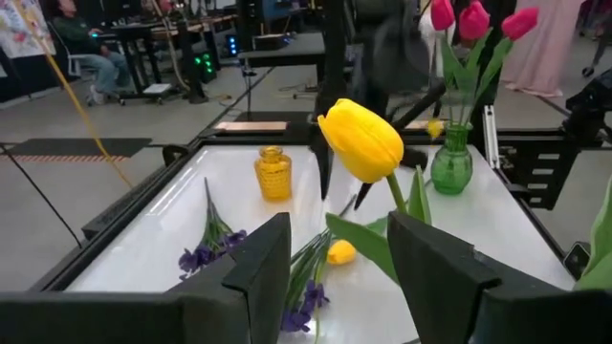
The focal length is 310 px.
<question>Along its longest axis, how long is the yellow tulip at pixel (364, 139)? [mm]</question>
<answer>About 45 mm.</answer>
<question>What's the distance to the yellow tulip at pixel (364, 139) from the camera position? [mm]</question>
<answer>About 153 mm.</answer>
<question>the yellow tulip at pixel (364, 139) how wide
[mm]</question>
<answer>About 29 mm.</answer>
